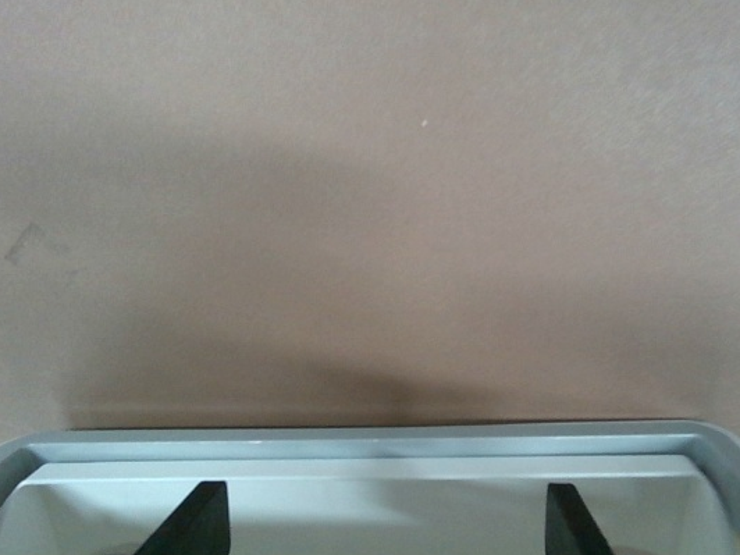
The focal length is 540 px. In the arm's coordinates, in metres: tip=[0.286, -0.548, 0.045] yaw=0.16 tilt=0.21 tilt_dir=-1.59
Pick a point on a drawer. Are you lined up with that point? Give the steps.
Drawer: at (390, 449)
Going straight down, the gripper lands at: (387, 513)
Offset right in the image ≈ -0.003 m
Offset up in the image ≈ -0.002 m
Image right, in the arm's axes = (cos(yaw), sin(yaw)) = (cos(0.16), sin(0.16)) = (0.987, 0.159)
Image up, in the arm's axes = (-sin(yaw), cos(yaw)) = (-0.159, 0.987)
Move = offset right · image right + offset up · image up = -0.003 · (0.987, 0.159) + (-0.002) · (-0.159, 0.987) = (-0.003, -0.002) m
Target = tip + move = (0.286, -0.548) + (-0.003, -0.002) = (0.283, -0.550) m
Distance to move = √((-0.003)² + (-0.002)²) = 0.004 m
Lined up (within 0.02 m)? 0.004 < 0.02, so yes
